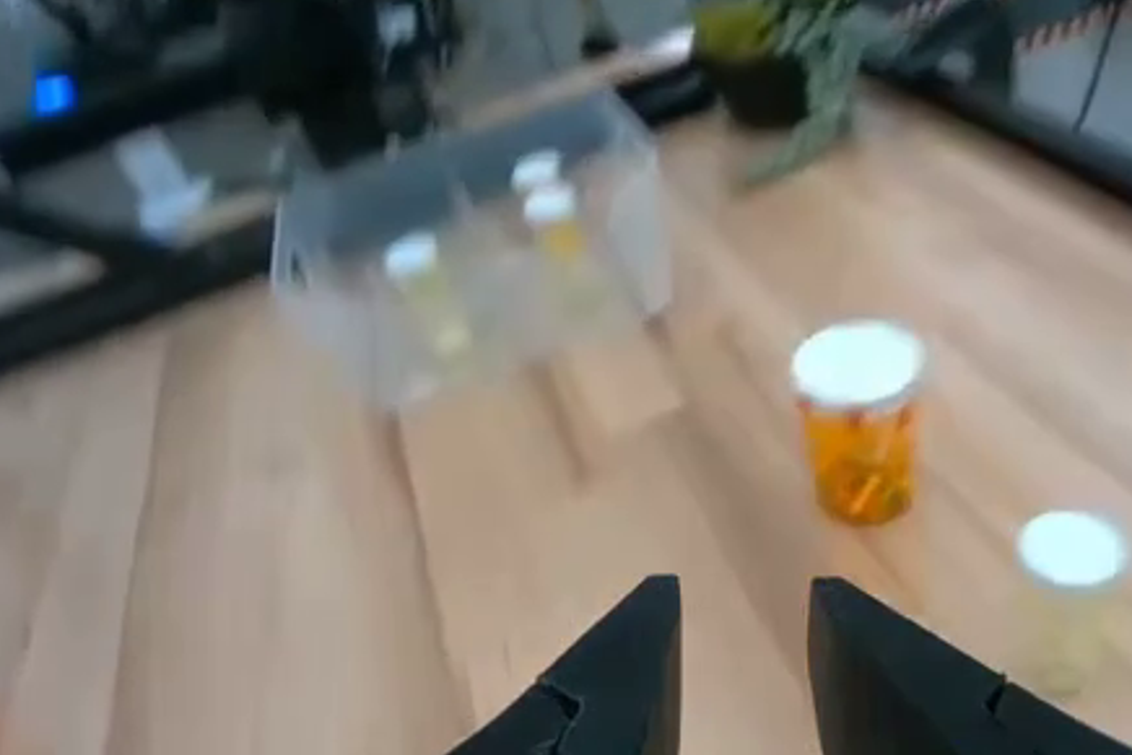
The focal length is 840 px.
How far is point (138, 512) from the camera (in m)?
0.435
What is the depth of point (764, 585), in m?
0.320
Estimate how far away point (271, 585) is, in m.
0.376
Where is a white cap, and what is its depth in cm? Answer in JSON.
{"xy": [855, 364], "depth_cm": 29.5}
